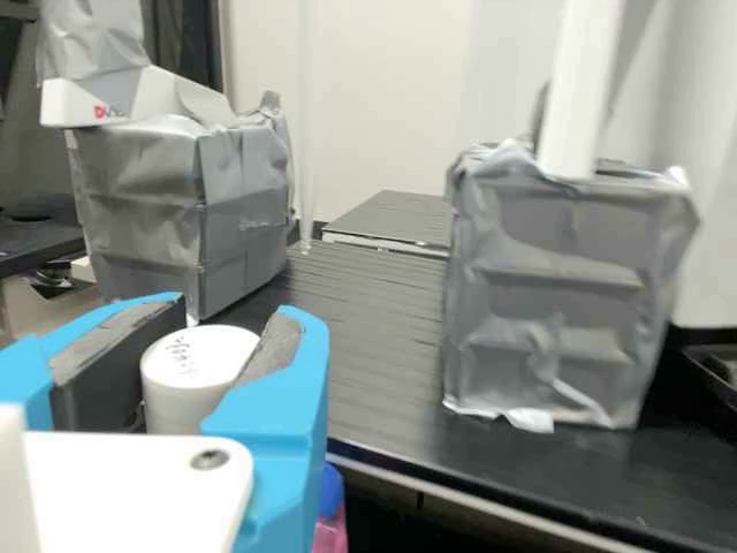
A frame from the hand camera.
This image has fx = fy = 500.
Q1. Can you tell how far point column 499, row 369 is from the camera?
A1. around 22.9 centimetres

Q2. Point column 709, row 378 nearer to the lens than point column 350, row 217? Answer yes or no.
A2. yes

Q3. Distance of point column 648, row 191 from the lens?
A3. around 19.6 centimetres

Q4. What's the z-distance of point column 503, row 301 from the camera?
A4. around 21.9 centimetres

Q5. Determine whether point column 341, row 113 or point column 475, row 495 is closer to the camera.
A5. point column 475, row 495

